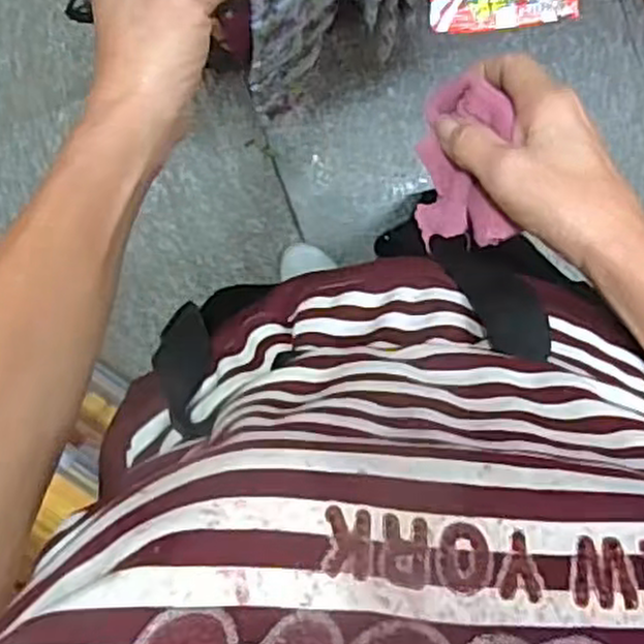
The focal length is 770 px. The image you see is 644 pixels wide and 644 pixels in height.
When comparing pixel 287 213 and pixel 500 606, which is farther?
pixel 287 213

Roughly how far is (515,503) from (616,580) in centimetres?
2.9

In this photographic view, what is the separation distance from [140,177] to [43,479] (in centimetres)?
13.7

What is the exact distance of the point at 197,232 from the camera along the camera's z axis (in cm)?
124.0

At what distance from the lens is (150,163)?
359mm

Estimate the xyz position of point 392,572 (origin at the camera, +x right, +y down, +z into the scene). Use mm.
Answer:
(17, 58, 185)

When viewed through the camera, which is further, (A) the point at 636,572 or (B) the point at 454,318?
(B) the point at 454,318

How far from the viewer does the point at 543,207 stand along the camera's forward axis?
36.8 cm

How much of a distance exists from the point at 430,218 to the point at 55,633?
303 millimetres

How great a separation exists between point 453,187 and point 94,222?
0.190 metres

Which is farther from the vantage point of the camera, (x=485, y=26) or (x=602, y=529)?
(x=485, y=26)

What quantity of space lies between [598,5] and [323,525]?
4.002 feet

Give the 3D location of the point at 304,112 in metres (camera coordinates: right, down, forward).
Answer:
(-0.027, -0.335, 1.201)

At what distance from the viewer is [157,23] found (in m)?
0.353

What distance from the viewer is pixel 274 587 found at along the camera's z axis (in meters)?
0.179

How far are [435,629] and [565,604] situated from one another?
32 mm

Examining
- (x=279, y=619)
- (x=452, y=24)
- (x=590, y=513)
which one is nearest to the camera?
(x=279, y=619)

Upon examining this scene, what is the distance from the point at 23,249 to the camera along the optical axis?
1.026ft

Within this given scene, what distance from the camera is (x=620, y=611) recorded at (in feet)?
0.604

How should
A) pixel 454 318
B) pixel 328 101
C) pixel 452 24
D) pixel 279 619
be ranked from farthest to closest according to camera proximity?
pixel 328 101 → pixel 452 24 → pixel 454 318 → pixel 279 619

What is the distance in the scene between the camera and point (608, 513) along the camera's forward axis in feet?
0.651

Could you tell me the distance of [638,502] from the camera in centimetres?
20.0

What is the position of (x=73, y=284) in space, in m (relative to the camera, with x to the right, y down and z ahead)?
(-0.104, -0.017, 0.328)
